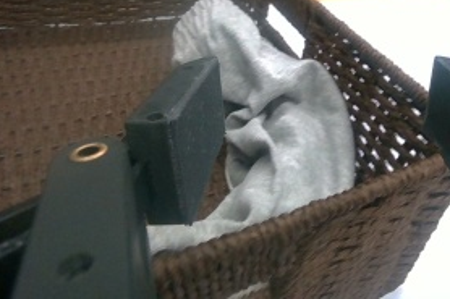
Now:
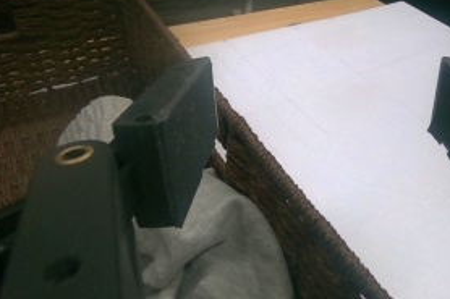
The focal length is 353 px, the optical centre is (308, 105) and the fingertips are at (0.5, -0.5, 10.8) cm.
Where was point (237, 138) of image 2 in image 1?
[318, 20]
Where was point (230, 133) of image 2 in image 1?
[311, 17]
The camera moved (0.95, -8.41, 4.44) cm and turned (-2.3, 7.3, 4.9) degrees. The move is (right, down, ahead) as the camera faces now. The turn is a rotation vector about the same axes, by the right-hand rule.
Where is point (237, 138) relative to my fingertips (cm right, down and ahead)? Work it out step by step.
In image 1: (318, 20)
Lens distortion: small
Corrected for the turn = (318, 20) rotated by (2.3, -7.3, -4.9) degrees = (265, 6)
Disparity in y = 6 - 138 = -132 px
Pixels from centre = 6 - 105 = -99 px
Depth = (focal length × move down - pixels from centre × move ahead) / disparity = (353 × (-8.41) - (-99) × 4.44) / (-132) = (-2968.73 - (-439.56)) / (-132) = -2529.17 / (-132) = 19.2 cm
Right of the camera = (x - centre x) × depth / focal length = (237 - 308) × 19.2 / 353 = -3.9 cm
Down from the camera = (y - centre y) × depth / focal length = (138 - 105) × 19.2 / 353 = 1.8 cm
Offset = (right, down, depth) - fingertips = (-3.9, 1.8, 19.2) - (0.5, -0.5, 10.8) = (-4.4, 2.3, 8.4) cm
Between the fingers? no
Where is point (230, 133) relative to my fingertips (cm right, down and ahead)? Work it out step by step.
In image 1: (311, 17)
Lens distortion: small
Corrected for the turn = (311, 17) rotated by (2.3, -7.3, -4.9) degrees = (257, 3)
Disparity in y = 3 - 133 = -130 px
Pixels from centre = 3 - 105 = -102 px
Depth = (focal length × move down - pixels from centre × move ahead) / disparity = (353 × (-8.41) - (-102) × 4.44) / (-130) = (-2968.73 - (-452.88)) / (-130) = -2515.85 / (-130) = 19.4 cm
Right of the camera = (x - centre x) × depth / focal length = (230 - 308) × 19.4 / 353 = -4.3 cm
Down from the camera = (y - centre y) × depth / focal length = (133 - 105) × 19.4 / 353 = 1.5 cm
Offset = (right, down, depth) - fingertips = (-4.3, 1.5, 19.4) - (0.5, -0.5, 10.8) = (-4.8, 2.0, 8.6) cm
Between the fingers? no
